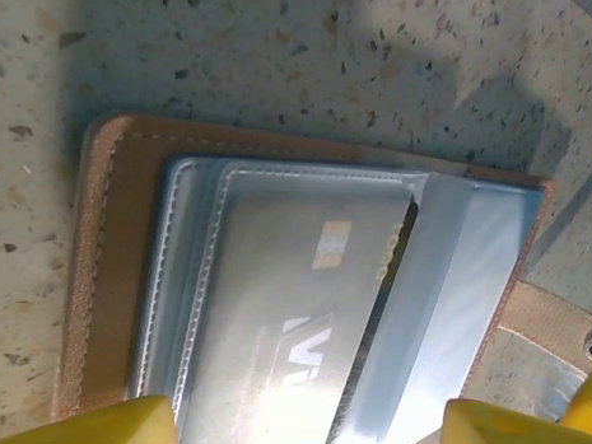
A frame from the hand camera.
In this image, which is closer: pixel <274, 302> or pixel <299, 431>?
pixel <274, 302>
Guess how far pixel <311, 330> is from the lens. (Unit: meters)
~0.112 m
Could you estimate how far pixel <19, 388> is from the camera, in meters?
~0.086 m
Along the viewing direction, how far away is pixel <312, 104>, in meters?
~0.101 m
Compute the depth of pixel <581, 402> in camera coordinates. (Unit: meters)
~0.119 m
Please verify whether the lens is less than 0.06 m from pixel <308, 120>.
no
